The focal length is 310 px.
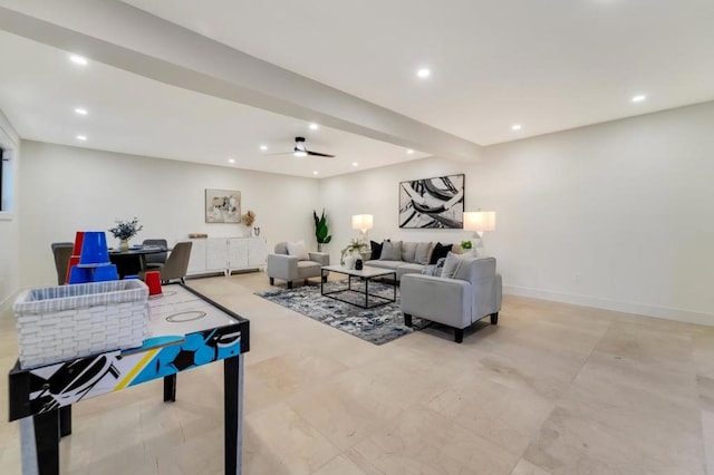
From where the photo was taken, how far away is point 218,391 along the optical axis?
7.27ft

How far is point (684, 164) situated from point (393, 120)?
3583 mm

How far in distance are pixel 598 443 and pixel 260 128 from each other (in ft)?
15.7

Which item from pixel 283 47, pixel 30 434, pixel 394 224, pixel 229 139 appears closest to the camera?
pixel 30 434

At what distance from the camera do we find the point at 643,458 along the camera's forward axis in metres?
1.59

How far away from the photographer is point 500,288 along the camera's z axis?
3674 mm

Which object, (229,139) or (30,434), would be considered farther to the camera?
(229,139)

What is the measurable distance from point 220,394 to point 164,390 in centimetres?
36

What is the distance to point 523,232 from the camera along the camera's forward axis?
5.07m

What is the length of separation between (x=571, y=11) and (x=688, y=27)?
3.20 feet

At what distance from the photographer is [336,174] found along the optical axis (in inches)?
334

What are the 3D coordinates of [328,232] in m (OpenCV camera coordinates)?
(-0.82, -0.14, 8.87)

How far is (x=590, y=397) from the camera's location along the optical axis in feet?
7.04

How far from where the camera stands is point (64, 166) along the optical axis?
5.45 meters

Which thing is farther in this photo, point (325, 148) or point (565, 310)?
point (325, 148)

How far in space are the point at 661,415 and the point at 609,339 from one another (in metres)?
1.42

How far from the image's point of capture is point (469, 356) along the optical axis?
2773mm

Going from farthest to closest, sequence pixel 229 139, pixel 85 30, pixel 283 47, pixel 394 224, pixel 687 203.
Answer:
1. pixel 394 224
2. pixel 229 139
3. pixel 687 203
4. pixel 283 47
5. pixel 85 30

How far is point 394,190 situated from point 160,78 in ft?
17.4

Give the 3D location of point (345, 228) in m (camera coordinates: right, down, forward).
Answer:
(-0.32, -0.26, 8.38)

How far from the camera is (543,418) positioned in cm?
191

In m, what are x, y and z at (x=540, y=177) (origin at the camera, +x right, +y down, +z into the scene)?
(2.90, -0.94, 4.88)

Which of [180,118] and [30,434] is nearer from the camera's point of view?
[30,434]
